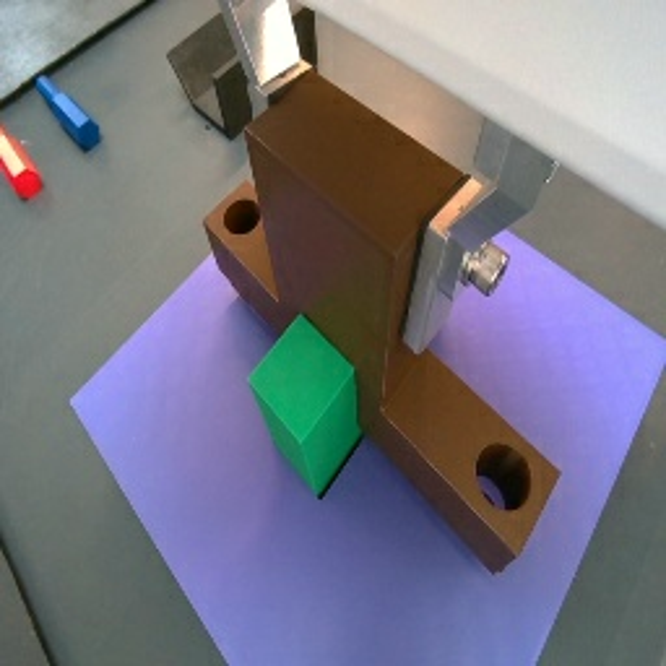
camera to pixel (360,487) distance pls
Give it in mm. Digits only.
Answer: 193
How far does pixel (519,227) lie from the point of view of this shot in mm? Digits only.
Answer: 317
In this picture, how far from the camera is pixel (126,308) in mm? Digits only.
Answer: 315
